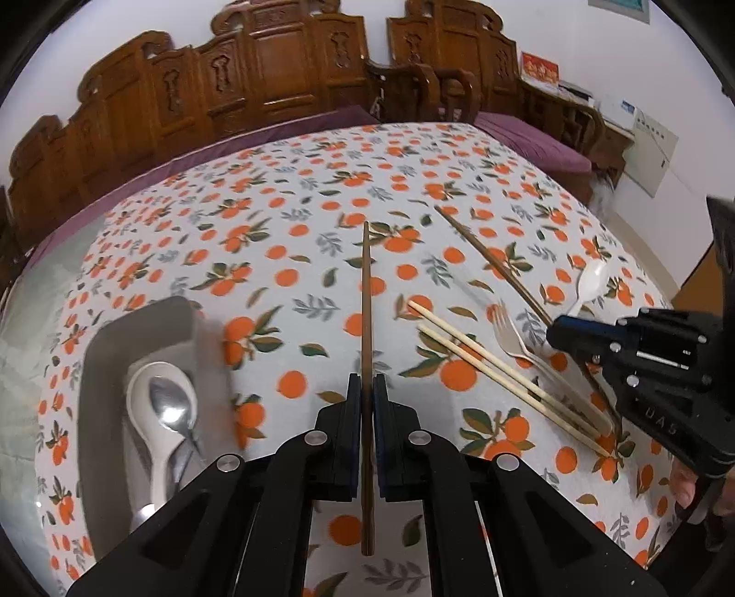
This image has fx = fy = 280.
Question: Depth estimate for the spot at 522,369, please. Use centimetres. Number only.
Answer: 19.1

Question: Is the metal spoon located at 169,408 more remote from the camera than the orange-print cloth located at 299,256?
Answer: no

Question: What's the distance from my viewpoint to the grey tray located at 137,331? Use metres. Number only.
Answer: 0.175

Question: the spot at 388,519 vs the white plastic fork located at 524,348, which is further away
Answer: white plastic fork located at 524,348

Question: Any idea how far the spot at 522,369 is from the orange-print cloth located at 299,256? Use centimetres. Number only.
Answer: 22.2

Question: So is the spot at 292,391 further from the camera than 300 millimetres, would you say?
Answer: no

